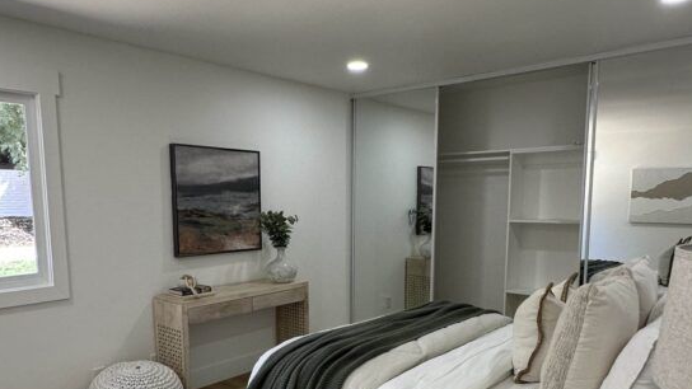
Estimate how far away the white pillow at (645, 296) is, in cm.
206.4
